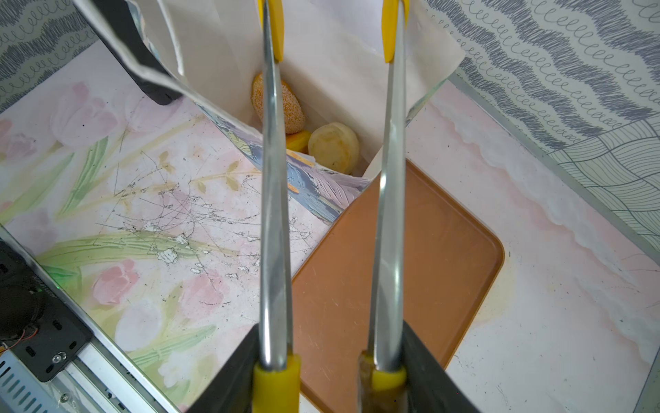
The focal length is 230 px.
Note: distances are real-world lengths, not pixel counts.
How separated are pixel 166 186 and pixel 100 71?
229 millimetres

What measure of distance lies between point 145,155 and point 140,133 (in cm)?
3.7

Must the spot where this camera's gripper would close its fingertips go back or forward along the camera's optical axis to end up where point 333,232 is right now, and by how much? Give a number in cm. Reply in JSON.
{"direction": "forward", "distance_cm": 29.4}

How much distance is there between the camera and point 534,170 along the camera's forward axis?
45.1cm

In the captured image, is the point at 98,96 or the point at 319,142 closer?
the point at 319,142

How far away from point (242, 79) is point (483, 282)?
48.2cm

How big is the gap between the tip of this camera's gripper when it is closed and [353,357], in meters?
0.319

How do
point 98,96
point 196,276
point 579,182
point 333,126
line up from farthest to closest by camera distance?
1. point 579,182
2. point 98,96
3. point 196,276
4. point 333,126

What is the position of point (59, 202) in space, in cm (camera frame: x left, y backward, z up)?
(41.5, -35.9, -0.1)

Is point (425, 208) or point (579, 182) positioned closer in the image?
point (425, 208)

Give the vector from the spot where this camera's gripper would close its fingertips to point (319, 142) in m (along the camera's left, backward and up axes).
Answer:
(0.012, -0.234, 0.130)

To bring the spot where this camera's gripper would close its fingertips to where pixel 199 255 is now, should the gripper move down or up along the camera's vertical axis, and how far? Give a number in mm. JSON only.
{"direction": "down", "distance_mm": 28}

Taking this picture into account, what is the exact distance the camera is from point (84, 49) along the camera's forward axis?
444 millimetres

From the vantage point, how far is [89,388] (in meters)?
0.322

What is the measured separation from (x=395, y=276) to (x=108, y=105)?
0.534m

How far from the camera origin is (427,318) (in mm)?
381

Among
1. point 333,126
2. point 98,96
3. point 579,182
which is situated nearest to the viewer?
point 333,126

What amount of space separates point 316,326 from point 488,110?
511mm

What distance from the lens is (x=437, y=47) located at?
0.153 metres

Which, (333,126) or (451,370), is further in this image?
(451,370)

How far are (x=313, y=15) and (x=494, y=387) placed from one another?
0.554 m

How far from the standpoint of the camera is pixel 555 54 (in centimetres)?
35.7

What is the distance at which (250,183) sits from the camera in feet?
1.290

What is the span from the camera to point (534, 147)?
460 millimetres

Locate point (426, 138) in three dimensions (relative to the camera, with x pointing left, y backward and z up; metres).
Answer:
(-0.189, -0.440, 0.112)

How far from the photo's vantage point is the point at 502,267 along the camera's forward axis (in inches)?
16.27

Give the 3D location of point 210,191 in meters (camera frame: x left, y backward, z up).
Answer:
(0.194, -0.384, 0.016)
